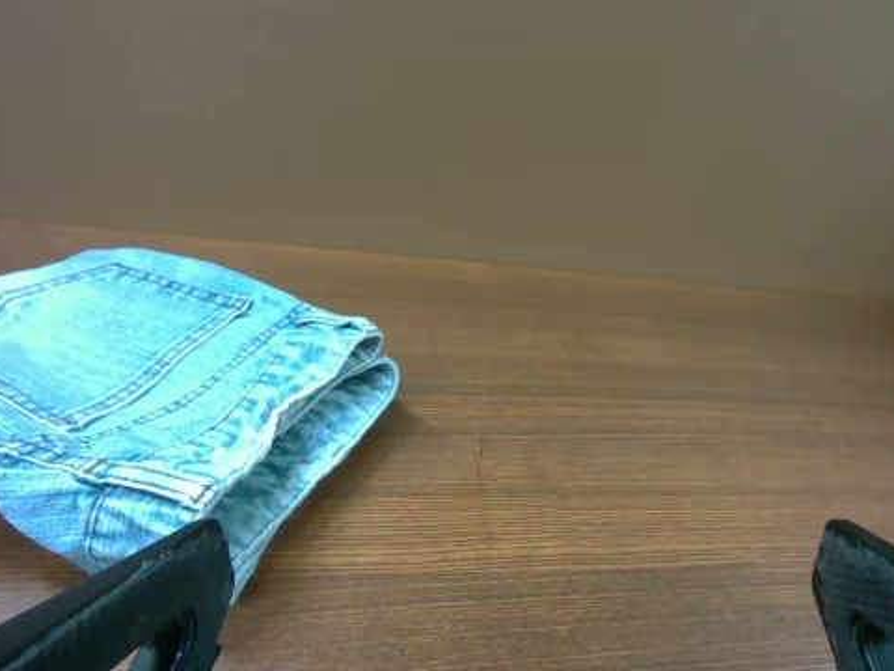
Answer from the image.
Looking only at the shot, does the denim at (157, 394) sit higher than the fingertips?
yes
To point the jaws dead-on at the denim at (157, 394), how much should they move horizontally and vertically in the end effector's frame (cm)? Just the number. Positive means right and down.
-19, 9
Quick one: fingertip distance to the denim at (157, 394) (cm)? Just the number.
29
